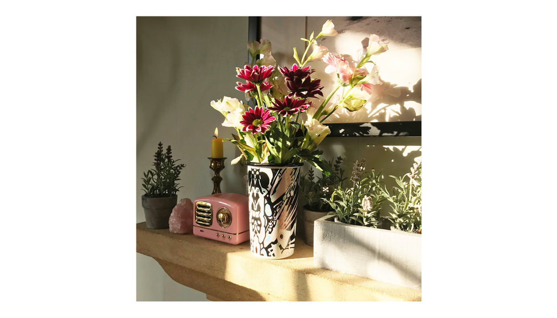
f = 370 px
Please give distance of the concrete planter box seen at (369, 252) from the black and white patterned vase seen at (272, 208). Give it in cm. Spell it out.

fifteen centimetres

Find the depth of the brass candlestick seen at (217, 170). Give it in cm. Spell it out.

seventy-two centimetres

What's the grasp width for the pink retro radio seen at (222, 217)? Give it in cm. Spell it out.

nine centimetres

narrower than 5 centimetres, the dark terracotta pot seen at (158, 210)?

no

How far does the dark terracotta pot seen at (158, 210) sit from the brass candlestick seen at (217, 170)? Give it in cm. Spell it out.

thirteen centimetres

